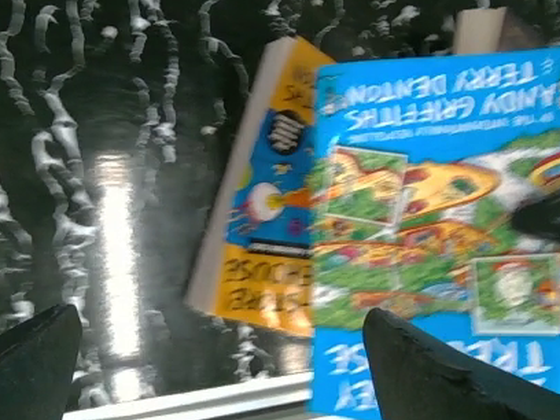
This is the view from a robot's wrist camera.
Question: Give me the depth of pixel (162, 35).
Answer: Approximately 36.1 cm

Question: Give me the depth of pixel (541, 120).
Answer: Approximately 27.0 cm

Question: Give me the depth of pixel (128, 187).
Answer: Approximately 36.0 cm

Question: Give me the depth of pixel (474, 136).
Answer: Approximately 27.9 cm

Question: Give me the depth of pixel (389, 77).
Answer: Approximately 29.1 cm

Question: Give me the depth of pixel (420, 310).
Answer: Approximately 28.6 cm

